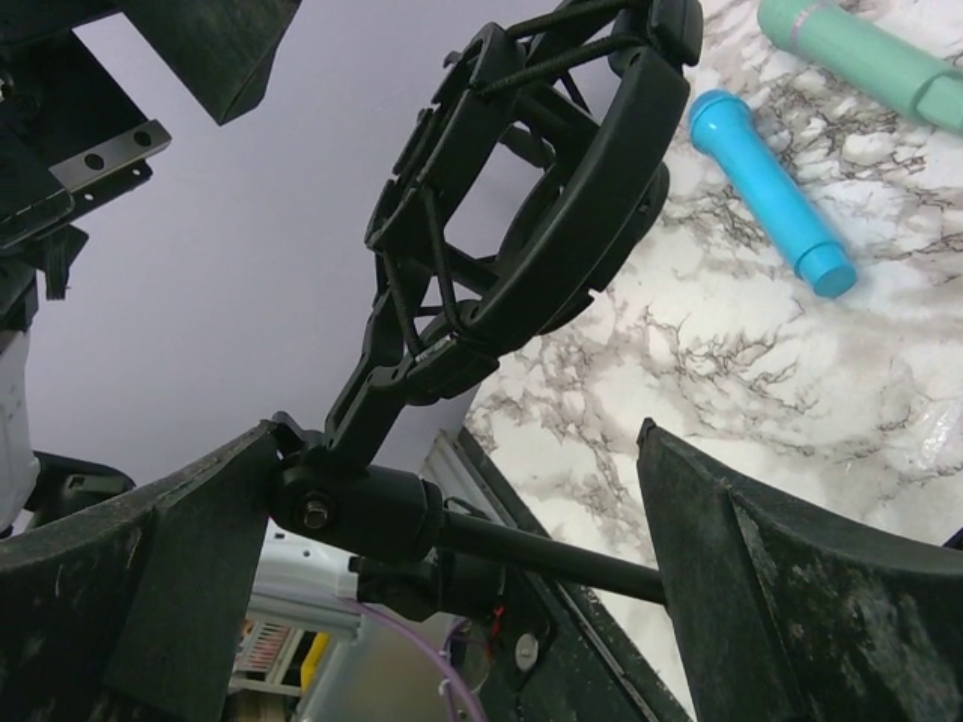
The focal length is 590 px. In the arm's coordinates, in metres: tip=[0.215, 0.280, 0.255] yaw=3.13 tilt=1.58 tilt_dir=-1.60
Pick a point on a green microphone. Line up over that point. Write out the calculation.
Green microphone: pixel (900, 75)
Going straight down, the gripper lands at: (461, 442)
Gap right in the picture: about 0.121 m
Gap up in the picture: about 0.269 m
Picture right, in the arm's axes = (cos(yaw), sin(yaw)) = (cos(3.13), sin(3.13)) = (-1.000, 0.012)
Picture up, in the arm's axes = (-sin(yaw), cos(yaw)) = (-0.012, -1.000)
Move = gap right * picture right + gap up * picture up = 0.121 * (-1.000, 0.012) + 0.269 * (-0.012, -1.000) = (-0.124, -0.268) m
Target = tip + move = (0.215, 0.280) + (-0.124, -0.268) = (0.091, 0.012) m
Distance to move = sqrt((-0.124)^2 + (-0.268)^2) = 0.295 m
Already lined up (within 0.02 m)? 0.295 >= 0.02, so no
